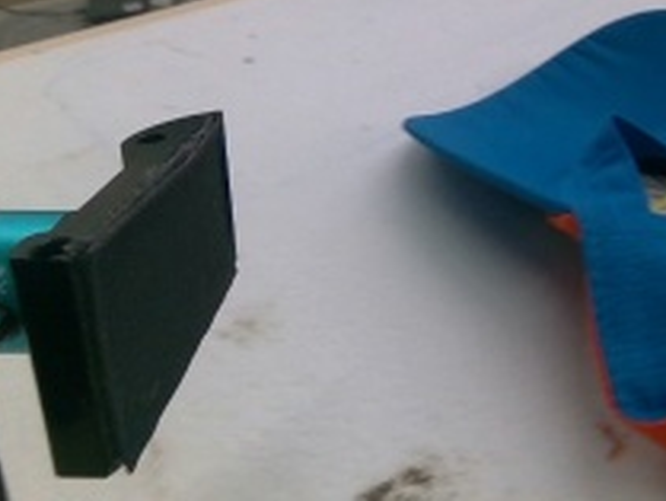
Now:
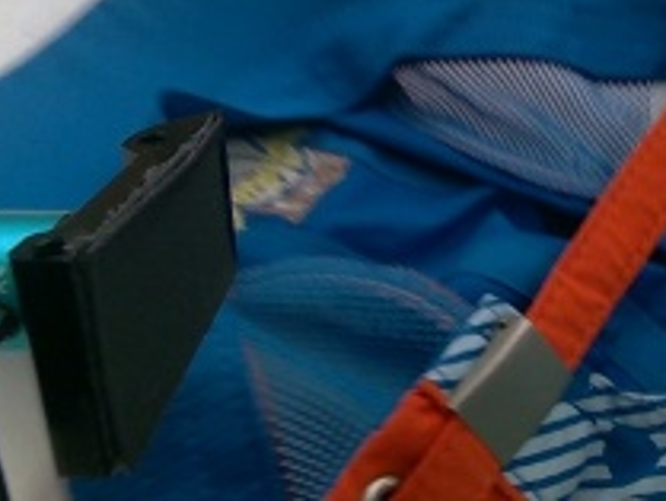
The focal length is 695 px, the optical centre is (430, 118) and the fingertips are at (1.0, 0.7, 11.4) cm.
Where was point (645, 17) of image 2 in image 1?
out of view
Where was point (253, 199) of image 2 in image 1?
[665, 211]
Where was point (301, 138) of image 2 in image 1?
out of view
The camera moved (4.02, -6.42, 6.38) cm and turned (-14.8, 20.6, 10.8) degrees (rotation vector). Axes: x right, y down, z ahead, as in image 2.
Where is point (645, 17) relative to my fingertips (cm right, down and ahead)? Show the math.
Same point in image 1: out of view, so can't triangulate
Depth ≈ 20.4 cm
Right of the camera = (x − centre x) × depth / focal length = (645 − 430) × 20.4 / 695 = 6.3 cm
Down from the camera = (y − centre y) × depth / focal length = (17 − 118) × 20.4 / 695 = -3.0 cm
From the fingertips = (right, down, depth) − fingertips = (6.3, -3.0, 20.4) − (1.0, 0.7, 11.4) = (5.3, -3.7, 9.0) cm
Would the fingertips close on that exact spot? no
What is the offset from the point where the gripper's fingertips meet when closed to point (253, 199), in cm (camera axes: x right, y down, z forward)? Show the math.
Same point in image 1: (665, 211)
Lens distortion: small
Without the rotation = (665, 211) rotated by (14.8, -20.6, -10.8) degrees = (403, 9)
Disparity in y = 9 − 199 = -190 px
Pixels from centre = 9 − 118 = -109 px
Depth = (focal length × move down − pixels from centre × move ahead) / disparity = (695 × (-6.42) − (-109) × 6.38) / (-190) = (-4461.9 − (-695.42)) / (-190) = -3766.48 / (-190) = 19.8 cm
Right of the camera = (x − centre x) × depth / focal length = (253 − 430) × 19.8 / 695 = -5.0 cm
Down from the camera = (y − centre y) × depth / focal length = (199 − 118) × 19.8 / 695 = 2.3 cm
From the fingertips = (right, down, depth) − fingertips = (-5.0, 2.3, 19.8) − (1.0, 0.7, 11.4) = (-6.0, 1.6, 8.4) cm
Would the fingertips close on that exact spot? no
